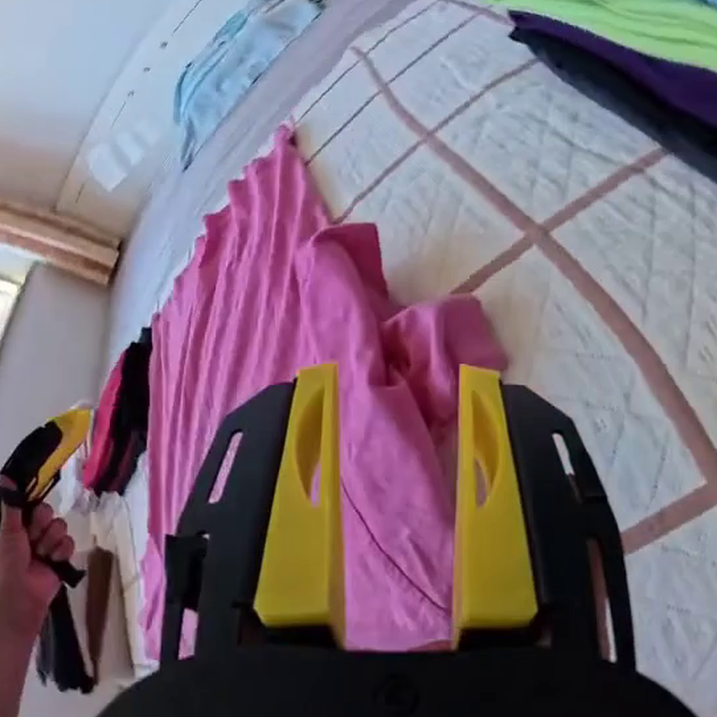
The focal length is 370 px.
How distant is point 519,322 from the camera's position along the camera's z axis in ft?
0.718

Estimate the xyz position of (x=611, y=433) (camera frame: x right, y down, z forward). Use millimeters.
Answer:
(132, 36, 160)

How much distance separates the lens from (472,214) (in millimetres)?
271

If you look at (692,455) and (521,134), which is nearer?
(692,455)

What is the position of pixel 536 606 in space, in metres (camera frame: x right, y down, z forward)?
(0.031, 0.044, 0.051)

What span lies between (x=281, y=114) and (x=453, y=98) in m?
0.503

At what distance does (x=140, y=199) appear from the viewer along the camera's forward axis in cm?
193.9

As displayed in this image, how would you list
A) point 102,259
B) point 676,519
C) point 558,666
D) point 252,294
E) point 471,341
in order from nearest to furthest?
1. point 558,666
2. point 676,519
3. point 471,341
4. point 252,294
5. point 102,259

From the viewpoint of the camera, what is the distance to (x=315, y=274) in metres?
0.276

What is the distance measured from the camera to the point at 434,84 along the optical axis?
36.6cm

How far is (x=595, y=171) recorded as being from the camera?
20.9 cm

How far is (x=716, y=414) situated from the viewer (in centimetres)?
12.4

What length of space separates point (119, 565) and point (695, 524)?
947mm

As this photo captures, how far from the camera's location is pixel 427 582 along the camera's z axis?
0.598 feet

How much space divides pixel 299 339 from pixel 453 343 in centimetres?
18.2

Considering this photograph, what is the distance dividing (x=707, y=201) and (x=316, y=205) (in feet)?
1.253

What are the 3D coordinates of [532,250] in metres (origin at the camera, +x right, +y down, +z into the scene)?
(0.115, -0.076, 0.227)

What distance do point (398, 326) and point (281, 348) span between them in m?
0.165

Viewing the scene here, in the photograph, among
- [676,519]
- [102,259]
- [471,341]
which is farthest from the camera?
[102,259]

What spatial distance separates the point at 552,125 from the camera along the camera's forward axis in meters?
0.244

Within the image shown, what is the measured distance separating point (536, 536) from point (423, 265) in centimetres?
25.3

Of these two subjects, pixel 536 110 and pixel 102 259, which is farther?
pixel 102 259

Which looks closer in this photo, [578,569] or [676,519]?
[578,569]
